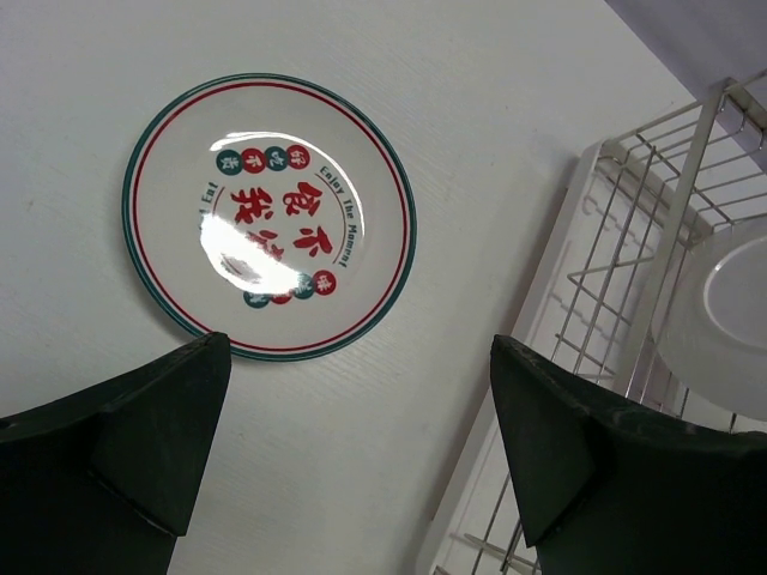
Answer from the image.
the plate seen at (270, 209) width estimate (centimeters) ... 20
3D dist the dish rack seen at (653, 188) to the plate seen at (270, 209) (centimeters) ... 38
